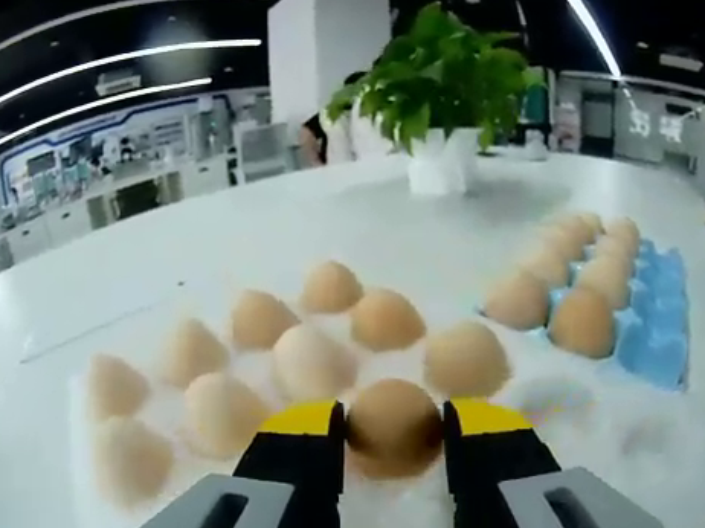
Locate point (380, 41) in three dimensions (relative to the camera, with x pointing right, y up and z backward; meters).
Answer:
(0.259, 2.539, -3.079)

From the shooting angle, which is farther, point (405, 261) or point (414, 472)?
point (405, 261)

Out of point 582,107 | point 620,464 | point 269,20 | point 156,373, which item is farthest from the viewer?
point 582,107

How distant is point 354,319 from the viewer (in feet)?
0.579

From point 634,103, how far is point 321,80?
199.70 inches

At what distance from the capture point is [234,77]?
15.638 ft

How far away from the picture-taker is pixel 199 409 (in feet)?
0.374

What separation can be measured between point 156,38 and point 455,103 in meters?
4.651

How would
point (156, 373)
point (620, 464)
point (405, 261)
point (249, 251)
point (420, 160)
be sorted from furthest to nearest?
1. point (420, 160)
2. point (249, 251)
3. point (405, 261)
4. point (156, 373)
5. point (620, 464)

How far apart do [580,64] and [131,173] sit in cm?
656.9

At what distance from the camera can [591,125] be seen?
411.4 centimetres

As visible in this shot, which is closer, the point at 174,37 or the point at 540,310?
the point at 540,310

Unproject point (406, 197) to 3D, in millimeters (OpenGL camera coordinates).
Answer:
(100, 123, -588)

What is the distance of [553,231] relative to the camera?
0.770 ft

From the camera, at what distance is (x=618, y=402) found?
100mm

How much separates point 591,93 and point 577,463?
626.5 centimetres

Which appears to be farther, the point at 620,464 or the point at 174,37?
the point at 174,37

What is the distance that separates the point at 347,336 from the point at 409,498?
0.098 metres

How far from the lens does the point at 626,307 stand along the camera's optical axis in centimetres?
15.4

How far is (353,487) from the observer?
0.314 feet

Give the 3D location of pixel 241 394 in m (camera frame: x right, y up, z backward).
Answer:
(-0.048, -0.055, -0.125)

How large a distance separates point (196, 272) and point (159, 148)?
578.2cm

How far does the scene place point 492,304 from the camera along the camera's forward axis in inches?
7.13
